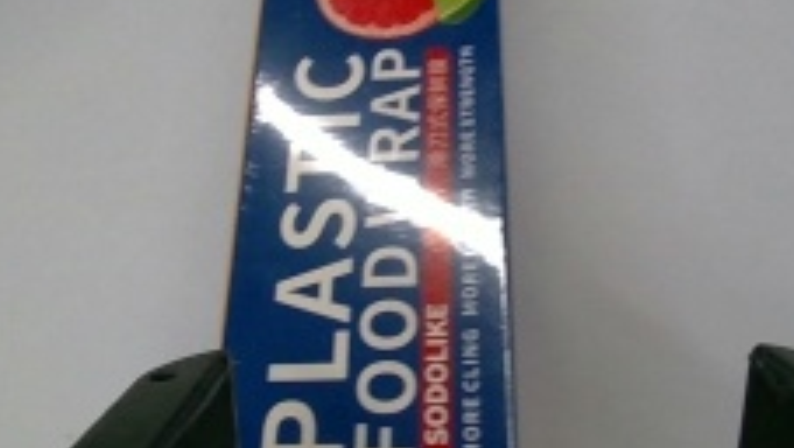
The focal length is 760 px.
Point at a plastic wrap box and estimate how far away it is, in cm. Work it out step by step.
Location: (376, 379)
Opposite edges: (229, 343), (508, 343)
Size in pixels = 508 - 229 = 279 px
Real size ~ 4.9 cm
Distance = focal length * real size / size in pixels = 760 * 4.9 / 279 = 13.3 cm
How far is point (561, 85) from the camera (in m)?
0.215
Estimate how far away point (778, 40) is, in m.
0.217
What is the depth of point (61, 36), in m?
0.234
